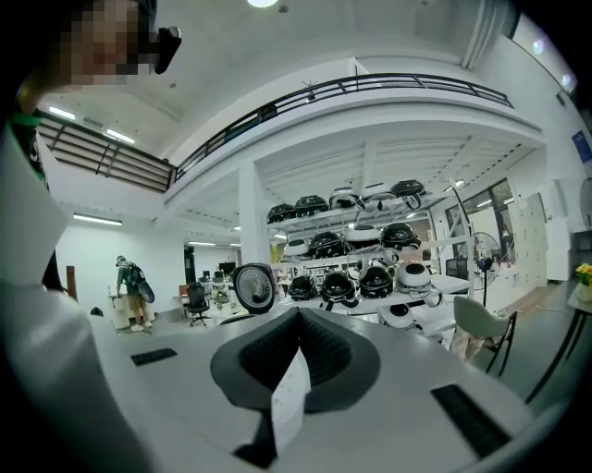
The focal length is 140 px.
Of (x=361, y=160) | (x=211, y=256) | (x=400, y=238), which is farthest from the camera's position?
(x=211, y=256)

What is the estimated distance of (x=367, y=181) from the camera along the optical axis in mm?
2351

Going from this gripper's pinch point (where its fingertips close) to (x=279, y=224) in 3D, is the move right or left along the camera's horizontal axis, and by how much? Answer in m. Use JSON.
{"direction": "left", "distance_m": 0.190}

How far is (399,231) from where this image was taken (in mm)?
1074

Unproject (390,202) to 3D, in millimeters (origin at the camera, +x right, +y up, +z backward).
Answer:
(777, 330, -1041)

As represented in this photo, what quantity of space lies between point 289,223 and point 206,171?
5.548ft

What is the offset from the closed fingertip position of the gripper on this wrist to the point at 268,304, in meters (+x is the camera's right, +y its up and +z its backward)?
(-0.157, -0.287, -0.603)

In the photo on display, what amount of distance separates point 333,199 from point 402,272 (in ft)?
3.190

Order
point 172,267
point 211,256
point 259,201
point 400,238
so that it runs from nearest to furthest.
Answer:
point 400,238
point 259,201
point 172,267
point 211,256

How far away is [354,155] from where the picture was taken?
1.916 meters

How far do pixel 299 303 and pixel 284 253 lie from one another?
544mm

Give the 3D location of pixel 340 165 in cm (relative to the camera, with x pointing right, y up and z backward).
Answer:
(71.9, 130.7, -218.3)

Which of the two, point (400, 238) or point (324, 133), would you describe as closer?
point (400, 238)

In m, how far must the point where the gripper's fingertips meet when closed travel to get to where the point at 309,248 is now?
1.324

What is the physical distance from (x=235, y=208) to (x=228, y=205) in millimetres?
251

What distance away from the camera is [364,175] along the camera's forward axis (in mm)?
2307

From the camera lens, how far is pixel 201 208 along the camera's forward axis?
2.977m

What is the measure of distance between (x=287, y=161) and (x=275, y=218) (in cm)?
79.0

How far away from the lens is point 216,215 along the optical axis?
3635mm

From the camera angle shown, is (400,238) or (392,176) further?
(392,176)

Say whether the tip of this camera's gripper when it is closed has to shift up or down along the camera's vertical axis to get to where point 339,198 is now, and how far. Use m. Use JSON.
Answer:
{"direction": "up", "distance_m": 0.441}

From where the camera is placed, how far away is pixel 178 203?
2093 millimetres

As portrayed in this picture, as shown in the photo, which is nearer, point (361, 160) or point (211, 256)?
point (361, 160)

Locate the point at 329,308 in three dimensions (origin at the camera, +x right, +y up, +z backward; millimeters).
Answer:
(267, -580, -1138)

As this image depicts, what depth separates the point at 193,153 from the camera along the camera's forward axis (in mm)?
2433

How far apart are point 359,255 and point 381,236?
0.287 meters

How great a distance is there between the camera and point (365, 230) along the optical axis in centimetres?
112.4
